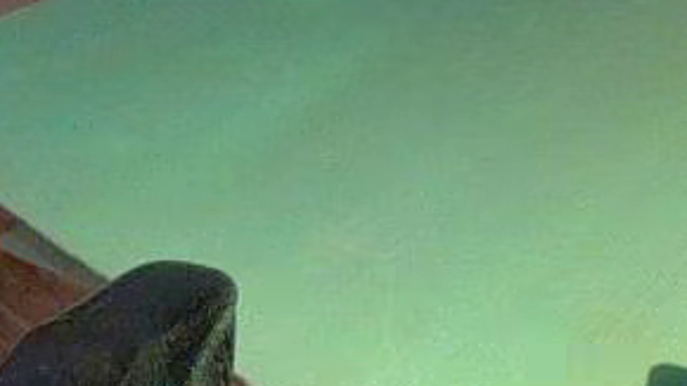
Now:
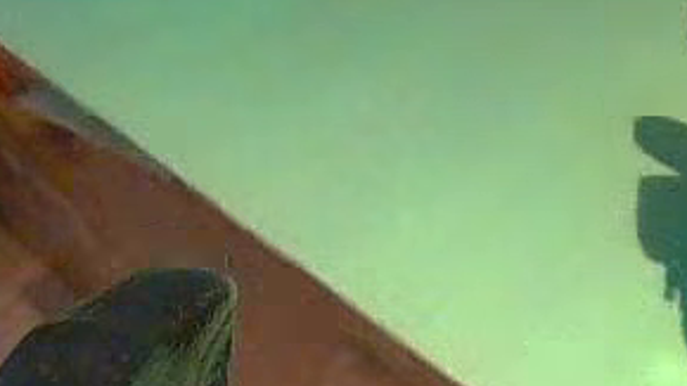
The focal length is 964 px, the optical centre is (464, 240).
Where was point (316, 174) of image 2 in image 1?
[303, 314]
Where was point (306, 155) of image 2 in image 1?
[292, 295]
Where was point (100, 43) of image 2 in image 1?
[81, 184]
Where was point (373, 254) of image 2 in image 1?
out of view
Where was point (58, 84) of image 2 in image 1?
[36, 227]
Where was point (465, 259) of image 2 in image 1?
out of view
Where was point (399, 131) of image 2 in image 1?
[384, 268]
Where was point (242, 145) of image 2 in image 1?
hidden
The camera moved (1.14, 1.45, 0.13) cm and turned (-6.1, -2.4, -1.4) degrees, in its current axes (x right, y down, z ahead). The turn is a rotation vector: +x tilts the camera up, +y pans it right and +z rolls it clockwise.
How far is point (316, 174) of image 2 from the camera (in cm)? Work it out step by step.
In image 1: (303, 314)
Lens distortion: small
With the camera's turn undone = (303, 314) rotated by (6.1, 2.4, 1.4) degrees = (344, 208)
Parallax in y = 208 − 174 = 34 px
Pixels from centre = 208 − 240 = -32 px
Depth = (focal length × move down − pixels from centre × move ahead) / parallax = (964 × 1.45 − (-32) × 0.13) / 34 = (1397.8 − (-4.16)) / 34 = 1401.96 / 34 = 41.2 cm
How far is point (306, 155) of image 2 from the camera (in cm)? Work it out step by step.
In image 1: (292, 295)
Lens distortion: small
With the camera's turn undone = (292, 295) rotated by (6.1, 2.4, 1.4) degrees = (333, 189)
Parallax in y = 189 − 155 = 34 px
Pixels from centre = 189 − 240 = -51 px
Depth = (focal length × move down − pixels from centre × move ahead) / parallax = (964 × 1.45 − (-51) × 0.13) / 34 = (1397.8 − (-6.63)) / 34 = 1404.43 / 34 = 41.3 cm
